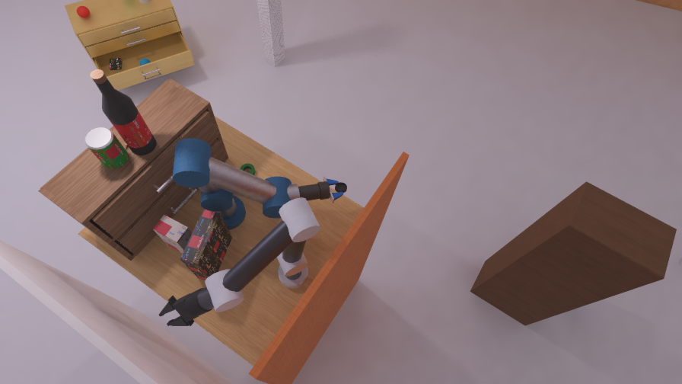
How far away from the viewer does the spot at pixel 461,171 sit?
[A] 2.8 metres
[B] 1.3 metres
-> [A]
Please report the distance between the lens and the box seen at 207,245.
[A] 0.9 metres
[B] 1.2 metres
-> [B]
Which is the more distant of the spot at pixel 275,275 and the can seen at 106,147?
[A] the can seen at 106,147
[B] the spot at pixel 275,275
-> [B]
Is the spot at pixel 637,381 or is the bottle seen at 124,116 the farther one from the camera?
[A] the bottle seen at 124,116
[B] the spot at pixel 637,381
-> [B]
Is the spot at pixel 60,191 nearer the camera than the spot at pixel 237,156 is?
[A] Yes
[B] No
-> [A]
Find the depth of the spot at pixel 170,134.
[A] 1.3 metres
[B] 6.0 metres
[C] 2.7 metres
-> [A]
